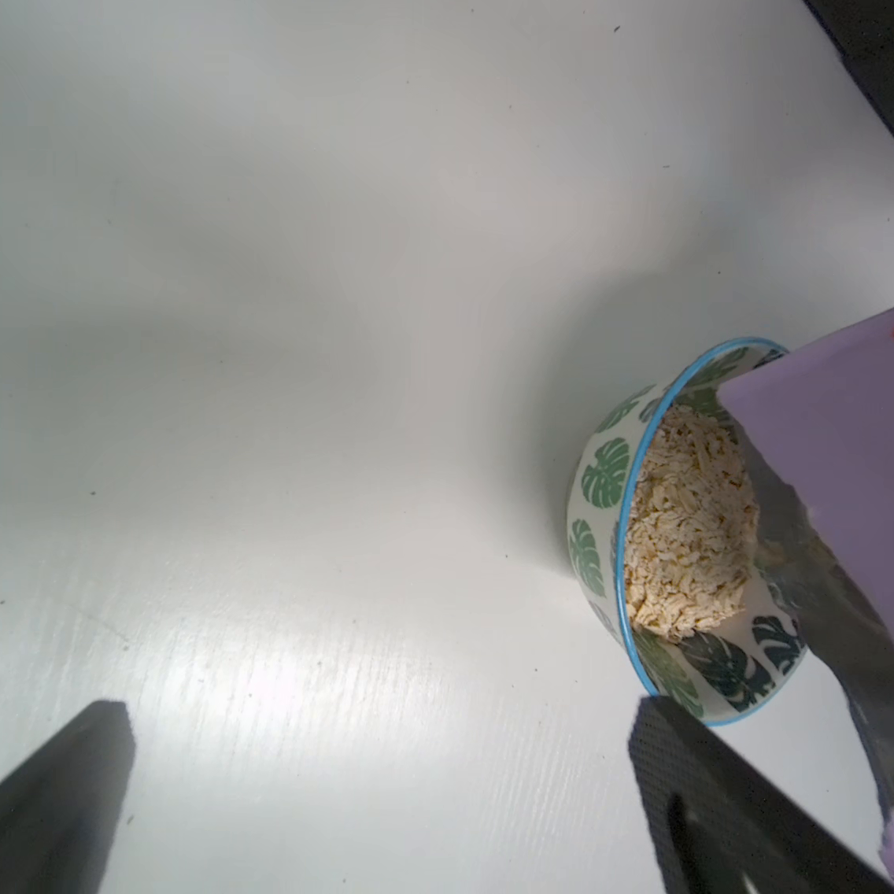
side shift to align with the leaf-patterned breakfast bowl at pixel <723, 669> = Right by 12.8 cm.
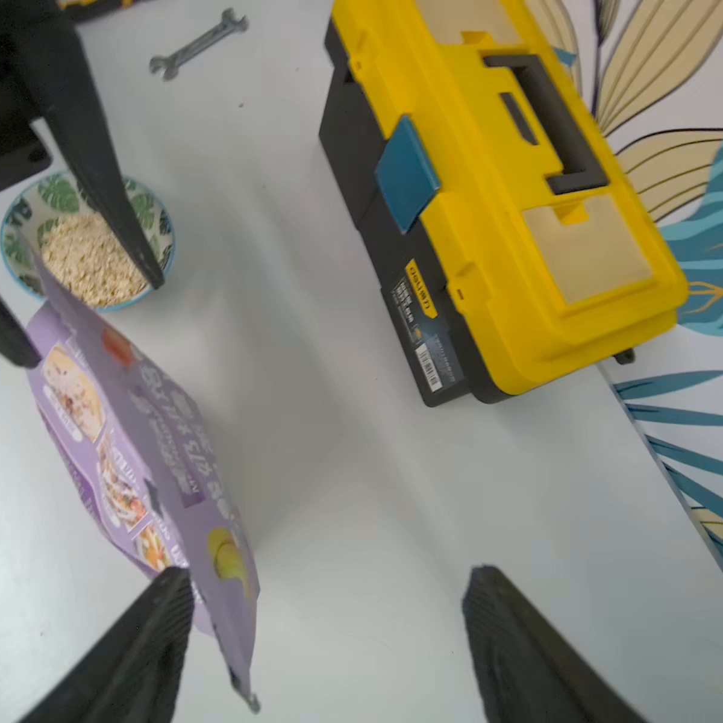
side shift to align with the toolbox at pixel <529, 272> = Right by 12.7 cm.
